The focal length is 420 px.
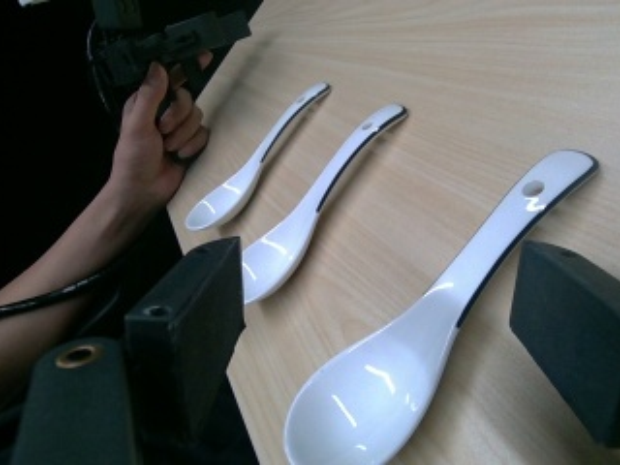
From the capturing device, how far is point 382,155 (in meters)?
0.208

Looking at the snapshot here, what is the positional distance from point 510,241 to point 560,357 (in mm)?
53

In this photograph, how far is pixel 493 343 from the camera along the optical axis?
12.6 cm

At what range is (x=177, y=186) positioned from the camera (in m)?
0.421

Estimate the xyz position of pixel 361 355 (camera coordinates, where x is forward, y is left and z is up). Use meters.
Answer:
(0.145, -0.018, -0.043)

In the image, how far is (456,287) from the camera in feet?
0.432

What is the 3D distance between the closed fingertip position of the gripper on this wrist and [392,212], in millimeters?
78

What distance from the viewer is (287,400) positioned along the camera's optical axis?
0.182m

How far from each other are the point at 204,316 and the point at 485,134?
13.7 cm

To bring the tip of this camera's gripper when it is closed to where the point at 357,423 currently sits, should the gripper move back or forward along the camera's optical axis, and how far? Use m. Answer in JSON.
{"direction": "forward", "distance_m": 0.019}

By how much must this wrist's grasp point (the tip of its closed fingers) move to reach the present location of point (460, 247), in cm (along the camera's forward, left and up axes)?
(3.9, -3.9, 0.1)

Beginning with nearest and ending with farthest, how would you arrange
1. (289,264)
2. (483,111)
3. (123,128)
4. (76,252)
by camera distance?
(483,111) < (289,264) < (123,128) < (76,252)

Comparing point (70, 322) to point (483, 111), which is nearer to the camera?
point (483, 111)

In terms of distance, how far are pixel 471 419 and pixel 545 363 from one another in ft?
0.154

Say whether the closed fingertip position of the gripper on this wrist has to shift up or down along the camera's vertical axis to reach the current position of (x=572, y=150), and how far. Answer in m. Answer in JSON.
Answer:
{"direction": "up", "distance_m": 0.033}

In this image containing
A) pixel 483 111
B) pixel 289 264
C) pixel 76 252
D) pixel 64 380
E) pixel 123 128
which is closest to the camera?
pixel 64 380

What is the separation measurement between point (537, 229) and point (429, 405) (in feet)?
0.219

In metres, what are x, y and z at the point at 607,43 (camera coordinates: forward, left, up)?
(0.142, -0.105, 0.067)

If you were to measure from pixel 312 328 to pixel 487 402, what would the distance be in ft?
0.282

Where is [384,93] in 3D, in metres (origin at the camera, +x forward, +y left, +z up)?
(0.232, -0.042, 0.077)

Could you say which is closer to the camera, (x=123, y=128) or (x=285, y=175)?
(x=285, y=175)

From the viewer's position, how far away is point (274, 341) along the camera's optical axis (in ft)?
0.675

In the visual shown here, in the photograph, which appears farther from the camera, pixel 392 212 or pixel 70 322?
pixel 70 322

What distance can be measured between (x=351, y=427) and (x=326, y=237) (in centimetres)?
10.0

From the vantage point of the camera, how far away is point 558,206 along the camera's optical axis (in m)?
0.129

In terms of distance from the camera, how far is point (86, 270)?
0.411 meters

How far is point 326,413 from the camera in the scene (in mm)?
139
